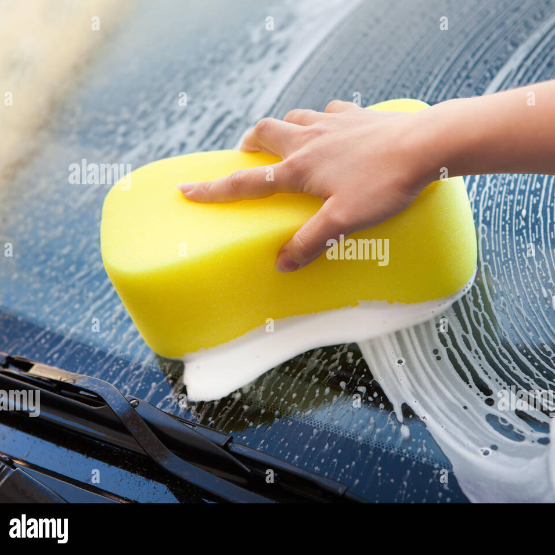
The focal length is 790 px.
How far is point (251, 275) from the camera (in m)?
0.46
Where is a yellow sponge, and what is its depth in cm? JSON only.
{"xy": [243, 244], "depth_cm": 44.8}
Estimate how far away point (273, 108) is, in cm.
63.9
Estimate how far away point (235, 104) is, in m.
0.65
